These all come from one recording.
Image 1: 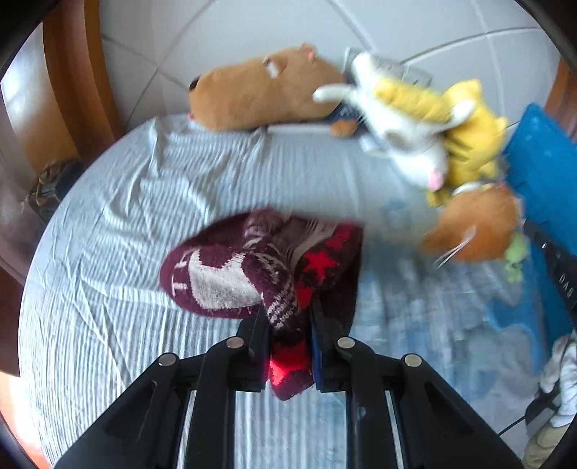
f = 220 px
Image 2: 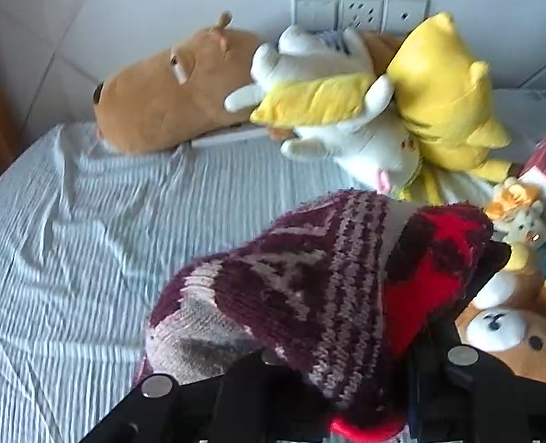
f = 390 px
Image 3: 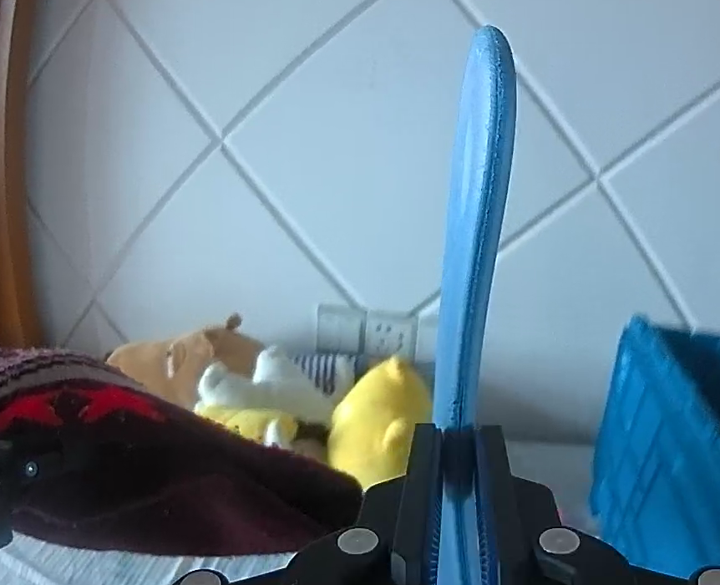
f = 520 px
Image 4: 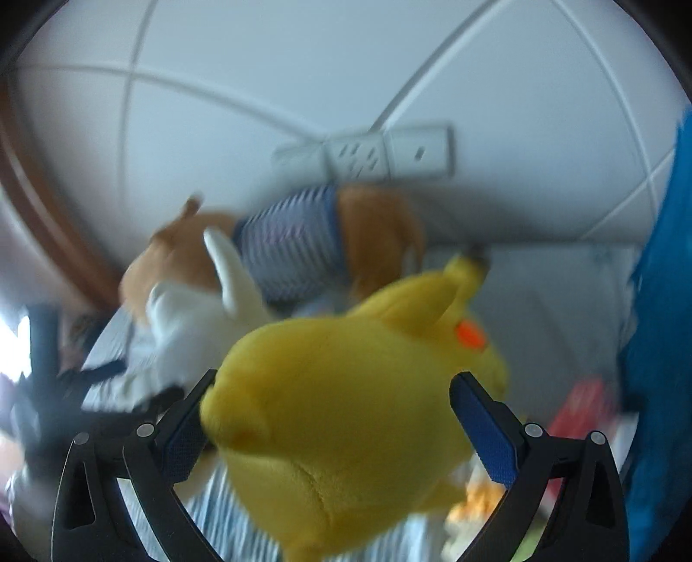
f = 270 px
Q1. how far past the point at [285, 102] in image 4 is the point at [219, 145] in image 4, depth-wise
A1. That's about 5.7 cm.

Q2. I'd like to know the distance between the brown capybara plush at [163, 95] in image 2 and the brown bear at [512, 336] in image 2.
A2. Around 50.1 cm, point to point.

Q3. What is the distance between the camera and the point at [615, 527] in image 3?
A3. About 40.8 cm from the camera.

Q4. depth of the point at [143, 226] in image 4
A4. Estimated at 50.3 cm.

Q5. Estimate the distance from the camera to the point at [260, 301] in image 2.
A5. 8.5 cm from the camera.

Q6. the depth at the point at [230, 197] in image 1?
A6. Somewhere near 29.3 cm.

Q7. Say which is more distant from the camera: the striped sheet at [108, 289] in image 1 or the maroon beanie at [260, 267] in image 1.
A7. Looks like the striped sheet.

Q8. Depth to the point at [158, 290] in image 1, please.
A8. It's 21.1 cm away.

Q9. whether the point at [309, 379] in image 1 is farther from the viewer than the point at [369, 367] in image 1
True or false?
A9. True

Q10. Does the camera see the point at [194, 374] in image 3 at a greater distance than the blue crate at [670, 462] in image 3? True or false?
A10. True

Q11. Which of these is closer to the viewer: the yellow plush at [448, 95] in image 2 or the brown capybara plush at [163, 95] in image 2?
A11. Should be the yellow plush.

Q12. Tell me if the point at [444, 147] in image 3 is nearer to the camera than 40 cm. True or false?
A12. False

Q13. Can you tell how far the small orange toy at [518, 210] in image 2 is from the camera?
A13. 41.9 cm, roughly.

